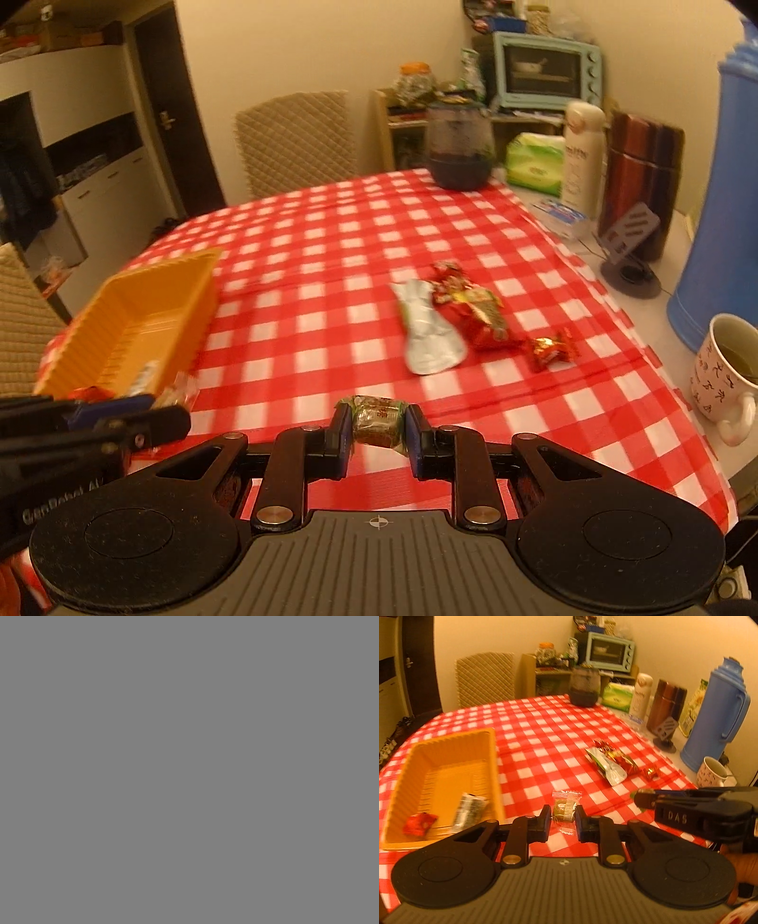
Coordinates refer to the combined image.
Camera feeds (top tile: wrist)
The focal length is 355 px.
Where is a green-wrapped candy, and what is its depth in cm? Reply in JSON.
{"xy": [379, 427], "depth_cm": 12.9}
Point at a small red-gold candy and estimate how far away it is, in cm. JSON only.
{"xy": [552, 351], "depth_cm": 28.1}
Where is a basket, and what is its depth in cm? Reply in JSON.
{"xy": [157, 284], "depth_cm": 42.0}
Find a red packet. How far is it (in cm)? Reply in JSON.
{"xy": [481, 313], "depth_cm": 31.0}
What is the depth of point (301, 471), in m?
0.074
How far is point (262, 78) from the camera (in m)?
1.144
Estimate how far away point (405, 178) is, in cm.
68.7
